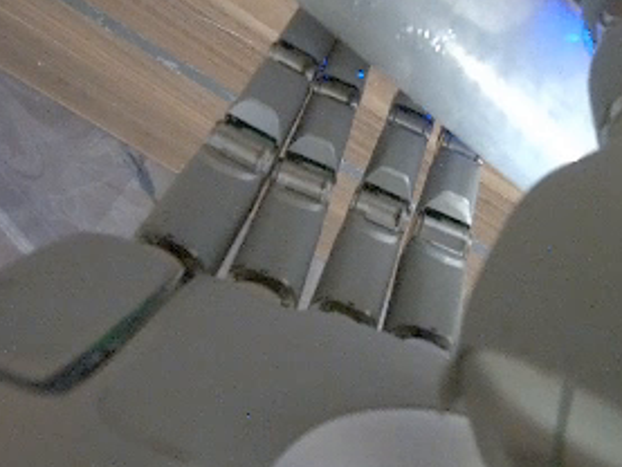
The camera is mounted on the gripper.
### The surface at (165,99) is how far from the camera? Report lengths in centimeters. Roughly is fine.
37cm

### The surface at (200,97) is how far from the camera? Report lengths in centimeters. Roughly is fine.
33cm

### The surface at (542,95) is how far from the camera? Report lengths in centimeters. Roughly is fine.
11cm

### The surface at (526,43) is how far from the camera? Report lengths in centimeters. Roughly is fine.
11cm

### The surface at (185,61) is how far from the camera? Report lengths in centimeters. Roughly is fine.
30cm

### The surface at (432,1) is how far from the camera? Report lengths in centimeters. Roughly is fine.
11cm

### What depth does the camera see the surface at (104,131) at? Report lengths in centimeters. Roughly is fine.
54cm

### Can you estimate how far the surface at (542,95) is from the surface at (104,131)? Report lengths in centimeters. Roughly is fine.
51cm

